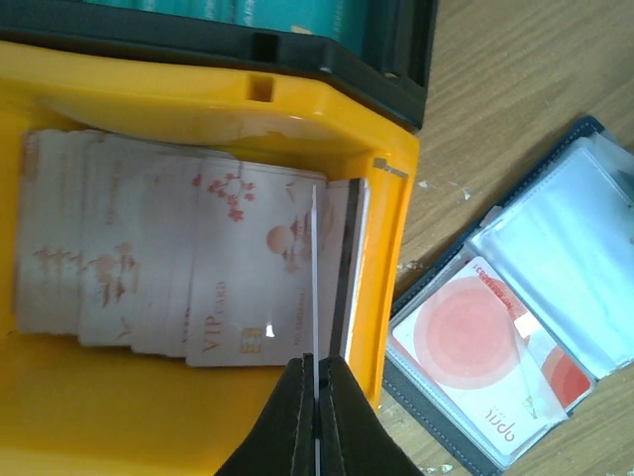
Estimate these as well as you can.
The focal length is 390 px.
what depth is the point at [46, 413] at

Looks like 0.127 meters.

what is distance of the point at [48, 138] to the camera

It's roughly 0.157 meters from the lens.

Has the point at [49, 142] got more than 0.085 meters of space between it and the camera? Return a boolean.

true

